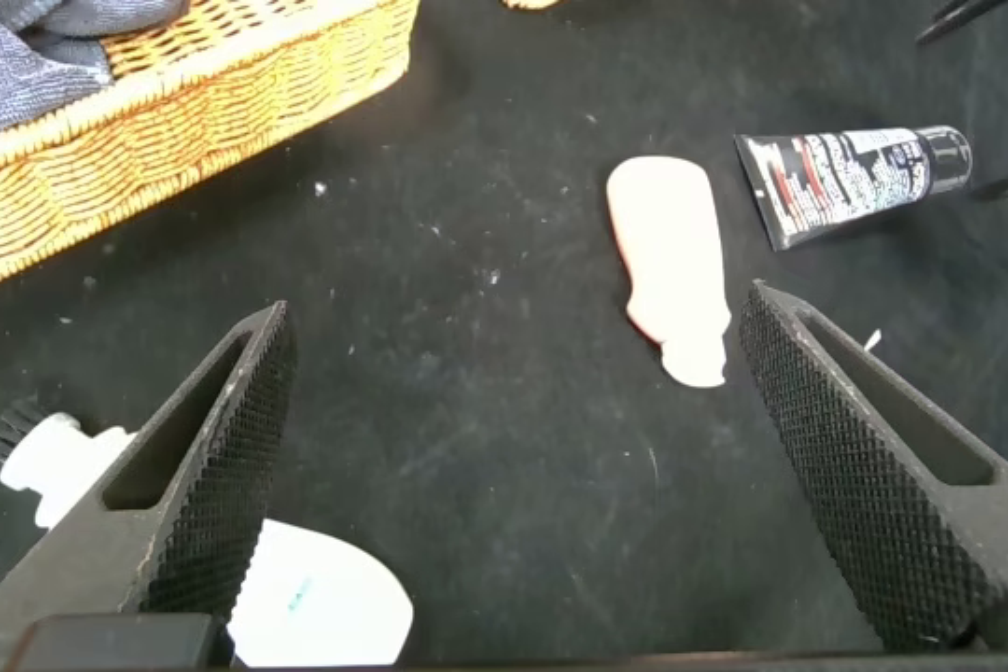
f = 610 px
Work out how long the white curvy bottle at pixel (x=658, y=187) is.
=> 12 centimeters.
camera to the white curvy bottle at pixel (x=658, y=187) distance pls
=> 30 centimeters.
